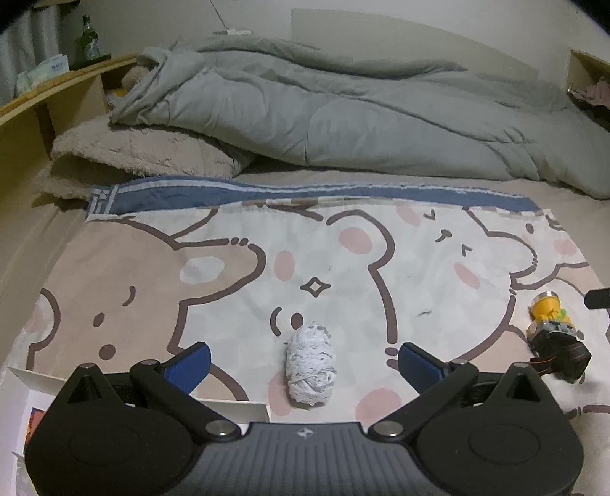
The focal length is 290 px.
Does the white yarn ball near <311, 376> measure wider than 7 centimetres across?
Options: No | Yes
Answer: No
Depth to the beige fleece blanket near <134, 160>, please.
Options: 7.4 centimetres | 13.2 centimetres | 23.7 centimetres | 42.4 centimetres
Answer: 42.4 centimetres
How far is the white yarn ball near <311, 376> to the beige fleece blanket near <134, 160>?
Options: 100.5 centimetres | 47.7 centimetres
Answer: 47.7 centimetres
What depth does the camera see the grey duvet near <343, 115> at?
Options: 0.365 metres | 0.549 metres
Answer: 0.549 metres
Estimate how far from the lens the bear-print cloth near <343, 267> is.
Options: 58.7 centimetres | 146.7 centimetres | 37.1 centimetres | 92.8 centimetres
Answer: 37.1 centimetres
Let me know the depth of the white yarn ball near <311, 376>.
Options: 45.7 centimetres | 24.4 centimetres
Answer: 24.4 centimetres
